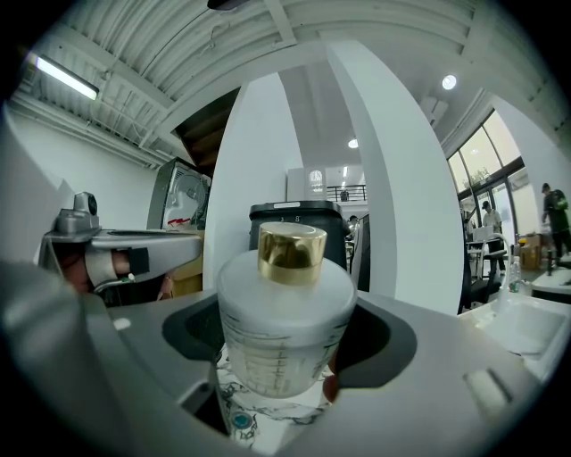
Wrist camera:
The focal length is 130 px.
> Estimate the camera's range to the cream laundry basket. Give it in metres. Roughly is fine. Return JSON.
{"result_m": null}
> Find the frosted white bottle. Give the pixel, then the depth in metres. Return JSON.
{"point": [284, 326], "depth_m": 0.06}
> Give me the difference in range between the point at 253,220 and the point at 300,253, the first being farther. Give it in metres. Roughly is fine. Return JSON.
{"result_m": 0.70}
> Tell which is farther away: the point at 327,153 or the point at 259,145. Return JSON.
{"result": "point at 327,153"}
